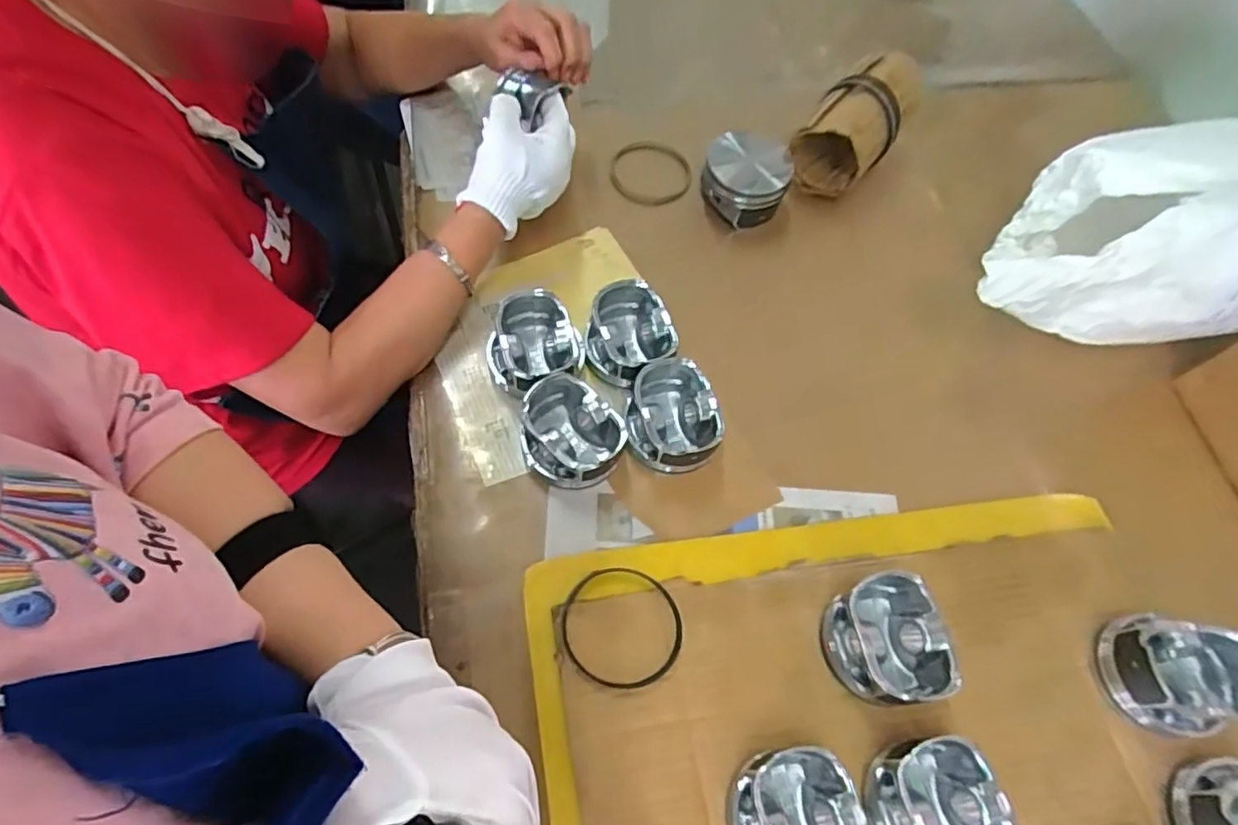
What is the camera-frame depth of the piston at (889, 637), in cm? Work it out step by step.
Edge pixels: (819, 637), (950, 637)
Actual size parallel to the image plane ≈ 9.4 cm
Apparent size = 950 − 819 = 131 px
Focal length ≈ 630 px
Distance = focal length × actual size ÷ apparent size = 630 × 9.4 ÷ 131 = 45.2 cm
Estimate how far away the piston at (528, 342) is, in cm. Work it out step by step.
Edge pixels: (521, 291), (521, 396)
Actual size parallel to the image plane ≈ 9.2 cm
Apparent size = 396 − 291 = 105 px
Distance = focal length × actual size ÷ apparent size = 630 × 9.2 ÷ 105 = 55.2 cm
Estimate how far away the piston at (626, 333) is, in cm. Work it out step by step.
Edge pixels: (628, 279), (628, 388)
Actual size parallel to the image plane ≈ 9.8 cm
Apparent size = 388 − 279 = 109 px
Distance = focal length × actual size ÷ apparent size = 630 × 9.8 ÷ 109 = 56.6 cm
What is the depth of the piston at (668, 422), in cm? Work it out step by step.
Edge pixels: (674, 356), (674, 473)
Actual size parallel to the image plane ≈ 9.8 cm
Apparent size = 473 − 356 = 117 px
Distance = focal length × actual size ÷ apparent size = 630 × 9.8 ÷ 117 = 52.8 cm
